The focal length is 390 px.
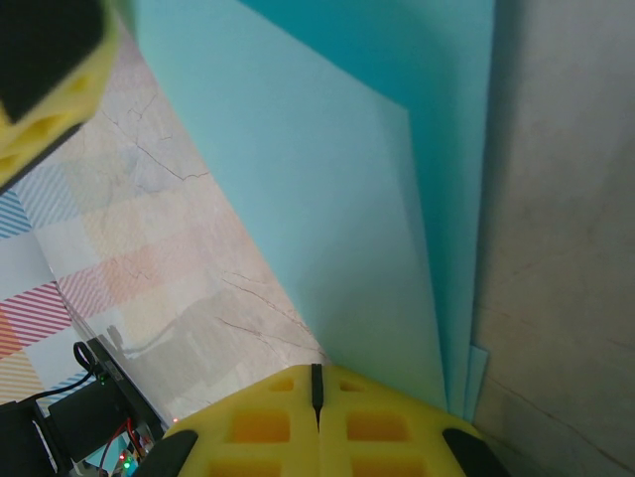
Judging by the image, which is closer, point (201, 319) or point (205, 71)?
point (205, 71)

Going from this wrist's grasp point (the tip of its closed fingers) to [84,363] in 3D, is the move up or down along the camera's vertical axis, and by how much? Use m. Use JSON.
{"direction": "down", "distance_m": 0.111}

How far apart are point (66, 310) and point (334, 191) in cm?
70.7

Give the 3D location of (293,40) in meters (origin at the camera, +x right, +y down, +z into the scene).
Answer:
(-0.003, -0.030, 0.059)

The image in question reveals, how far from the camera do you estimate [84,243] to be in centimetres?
27.5

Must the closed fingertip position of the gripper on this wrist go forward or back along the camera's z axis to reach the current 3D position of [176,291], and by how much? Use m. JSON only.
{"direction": "forward", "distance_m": 0.067}

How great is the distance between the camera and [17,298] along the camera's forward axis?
591 mm

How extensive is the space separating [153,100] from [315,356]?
0.271 feet

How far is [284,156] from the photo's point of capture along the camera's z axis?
72 millimetres

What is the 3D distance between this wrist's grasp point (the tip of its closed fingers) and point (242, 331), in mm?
40

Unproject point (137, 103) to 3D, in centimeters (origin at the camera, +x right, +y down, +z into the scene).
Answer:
(-5.3, -4.1, 11.8)

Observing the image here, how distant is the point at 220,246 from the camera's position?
11.2cm

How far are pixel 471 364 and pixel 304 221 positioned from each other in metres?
0.038

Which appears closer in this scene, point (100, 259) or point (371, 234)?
point (371, 234)

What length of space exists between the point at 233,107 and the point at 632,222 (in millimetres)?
66

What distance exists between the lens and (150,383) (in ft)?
0.956

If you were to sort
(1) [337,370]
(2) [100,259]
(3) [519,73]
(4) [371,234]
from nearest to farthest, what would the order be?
(3) [519,73] < (4) [371,234] < (1) [337,370] < (2) [100,259]

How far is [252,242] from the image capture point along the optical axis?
0.097 m

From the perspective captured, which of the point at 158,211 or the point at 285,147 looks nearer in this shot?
the point at 285,147

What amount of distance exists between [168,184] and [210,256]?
0.089ft

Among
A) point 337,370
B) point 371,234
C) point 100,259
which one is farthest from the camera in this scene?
point 100,259

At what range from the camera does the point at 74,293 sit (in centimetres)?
44.5

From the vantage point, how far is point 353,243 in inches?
2.61

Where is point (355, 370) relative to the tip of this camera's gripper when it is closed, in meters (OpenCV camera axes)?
(0.008, -0.007, -0.008)

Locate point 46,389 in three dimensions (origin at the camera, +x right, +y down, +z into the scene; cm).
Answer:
(-44.2, 24.7, 64.0)

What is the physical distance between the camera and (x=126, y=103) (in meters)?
0.124

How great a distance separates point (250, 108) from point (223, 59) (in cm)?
1.1
